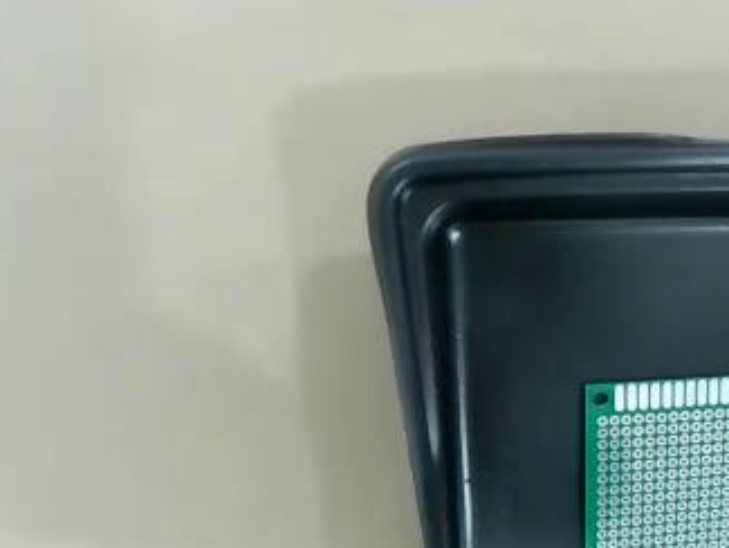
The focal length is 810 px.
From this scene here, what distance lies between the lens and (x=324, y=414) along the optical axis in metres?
0.162

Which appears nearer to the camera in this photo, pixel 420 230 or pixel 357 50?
pixel 420 230

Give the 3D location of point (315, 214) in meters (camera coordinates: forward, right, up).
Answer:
(0.157, -0.010, 0.012)

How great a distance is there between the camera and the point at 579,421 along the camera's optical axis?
15.7 cm

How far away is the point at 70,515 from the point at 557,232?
0.400ft

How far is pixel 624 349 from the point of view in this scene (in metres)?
0.155

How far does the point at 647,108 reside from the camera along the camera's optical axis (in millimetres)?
150

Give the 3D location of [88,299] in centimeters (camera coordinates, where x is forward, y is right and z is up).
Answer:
(16.3, -5.8, -0.4)

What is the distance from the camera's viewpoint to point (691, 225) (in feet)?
0.491

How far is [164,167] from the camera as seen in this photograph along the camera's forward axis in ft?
0.519

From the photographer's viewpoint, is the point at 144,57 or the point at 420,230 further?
the point at 144,57

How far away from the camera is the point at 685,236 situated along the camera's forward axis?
0.492ft

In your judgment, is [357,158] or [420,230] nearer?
[420,230]

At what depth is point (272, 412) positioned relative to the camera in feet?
0.534

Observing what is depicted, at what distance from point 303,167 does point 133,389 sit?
58 mm

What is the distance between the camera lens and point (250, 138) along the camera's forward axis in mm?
156

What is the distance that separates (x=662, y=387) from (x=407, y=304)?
6.5cm

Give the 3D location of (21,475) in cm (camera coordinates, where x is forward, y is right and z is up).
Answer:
(16.9, -7.9, -4.3)

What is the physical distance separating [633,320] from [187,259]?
9.0cm

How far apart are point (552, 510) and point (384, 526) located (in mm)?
36

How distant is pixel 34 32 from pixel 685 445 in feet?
0.530
